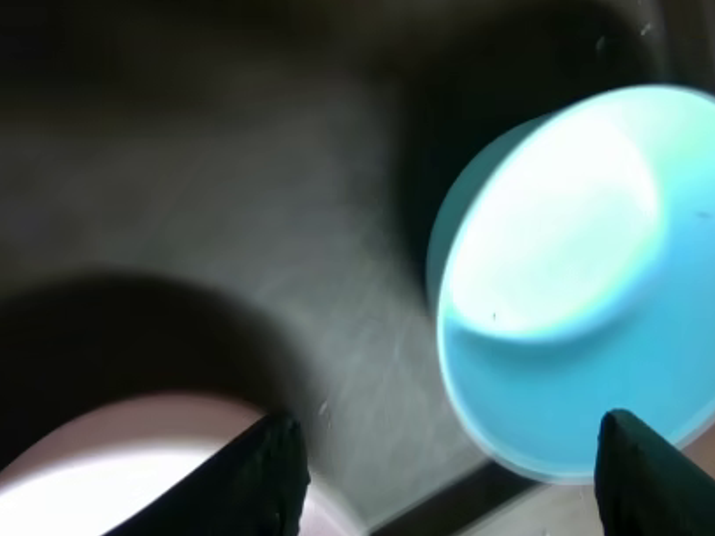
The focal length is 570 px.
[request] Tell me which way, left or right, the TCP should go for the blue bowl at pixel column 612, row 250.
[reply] Relative to my fingers, the blue bowl at pixel column 612, row 250 is on my right.
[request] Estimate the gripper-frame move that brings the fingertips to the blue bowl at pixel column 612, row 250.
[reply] The hand-frame displacement from the fingertips to the blue bowl at pixel column 612, row 250 is 2.4 inches to the right, 0.9 inches down and 4.5 inches forward.
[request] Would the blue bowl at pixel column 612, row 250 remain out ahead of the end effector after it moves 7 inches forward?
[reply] no
